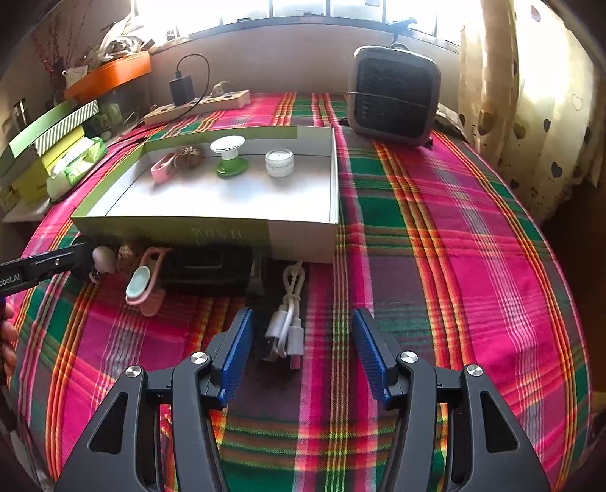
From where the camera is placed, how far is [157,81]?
1.455 feet

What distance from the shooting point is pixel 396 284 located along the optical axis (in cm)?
13.9

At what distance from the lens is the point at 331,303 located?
133 mm

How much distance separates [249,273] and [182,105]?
1.603ft

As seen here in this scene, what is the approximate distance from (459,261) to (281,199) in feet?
0.500

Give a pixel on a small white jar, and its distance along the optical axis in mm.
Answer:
(279, 164), 200 mm

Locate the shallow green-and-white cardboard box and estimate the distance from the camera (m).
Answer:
[171,231], 0.134 m

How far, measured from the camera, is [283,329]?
11.2 cm

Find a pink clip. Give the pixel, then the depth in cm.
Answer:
(163,168), 20.7 cm

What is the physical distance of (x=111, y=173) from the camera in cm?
18.3

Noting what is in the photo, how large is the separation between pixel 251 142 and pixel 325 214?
0.127 metres

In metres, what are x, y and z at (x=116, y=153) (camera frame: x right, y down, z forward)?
(-0.341, -0.185, 0.298)

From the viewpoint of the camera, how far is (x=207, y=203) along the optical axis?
0.189 m

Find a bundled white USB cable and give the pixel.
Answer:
(288,326)

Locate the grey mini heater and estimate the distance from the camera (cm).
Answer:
[396,102], 22.3 cm

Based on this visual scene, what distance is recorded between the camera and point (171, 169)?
0.220 metres

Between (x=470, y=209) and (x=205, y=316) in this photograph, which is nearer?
(x=205, y=316)

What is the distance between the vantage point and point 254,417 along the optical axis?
9.2 centimetres

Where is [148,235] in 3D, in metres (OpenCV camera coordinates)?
(-0.109, -0.013, 0.140)

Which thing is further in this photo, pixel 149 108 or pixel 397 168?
pixel 149 108

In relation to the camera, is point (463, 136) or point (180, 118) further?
point (180, 118)

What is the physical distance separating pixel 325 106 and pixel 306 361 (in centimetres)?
44.3
